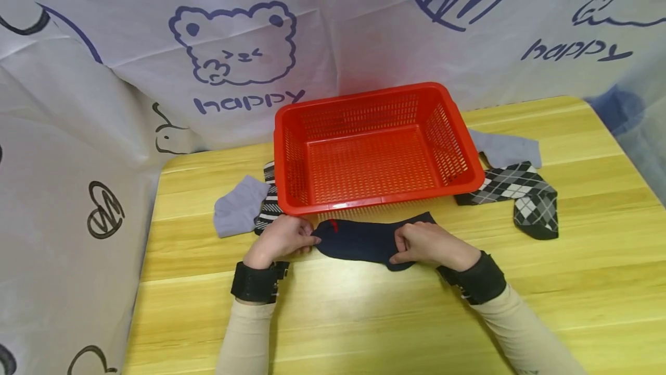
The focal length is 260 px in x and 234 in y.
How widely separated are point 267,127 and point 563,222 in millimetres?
632

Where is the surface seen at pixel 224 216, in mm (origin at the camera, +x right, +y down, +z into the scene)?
(-235, 67, 554)

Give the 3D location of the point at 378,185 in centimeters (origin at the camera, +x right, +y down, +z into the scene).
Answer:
(9.2, -0.6, 55.8)

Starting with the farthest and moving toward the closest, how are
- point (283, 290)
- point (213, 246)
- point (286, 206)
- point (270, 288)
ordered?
point (213, 246) → point (283, 290) → point (286, 206) → point (270, 288)

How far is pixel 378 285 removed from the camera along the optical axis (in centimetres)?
47.3

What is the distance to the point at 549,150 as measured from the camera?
54.2cm

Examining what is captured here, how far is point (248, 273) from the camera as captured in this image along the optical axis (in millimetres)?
374

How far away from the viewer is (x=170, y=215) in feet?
1.894

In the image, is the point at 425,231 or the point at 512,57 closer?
the point at 425,231

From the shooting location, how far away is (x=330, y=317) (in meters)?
0.459

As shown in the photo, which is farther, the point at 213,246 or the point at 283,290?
the point at 213,246

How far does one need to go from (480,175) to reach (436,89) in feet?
0.696

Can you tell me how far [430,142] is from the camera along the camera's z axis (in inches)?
22.26

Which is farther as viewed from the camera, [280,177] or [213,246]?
[213,246]

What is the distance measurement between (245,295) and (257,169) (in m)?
0.328

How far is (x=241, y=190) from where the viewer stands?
0.581 metres

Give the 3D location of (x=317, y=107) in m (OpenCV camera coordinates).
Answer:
(-0.037, -0.184, 0.540)

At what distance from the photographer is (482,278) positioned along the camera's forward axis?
349 mm

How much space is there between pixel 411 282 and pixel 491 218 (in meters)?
0.207

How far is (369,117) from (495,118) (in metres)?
0.292

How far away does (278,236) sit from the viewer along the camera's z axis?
0.415 m

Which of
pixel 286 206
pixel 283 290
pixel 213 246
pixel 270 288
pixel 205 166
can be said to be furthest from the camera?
pixel 205 166

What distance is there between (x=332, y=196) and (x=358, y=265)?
16.3 cm
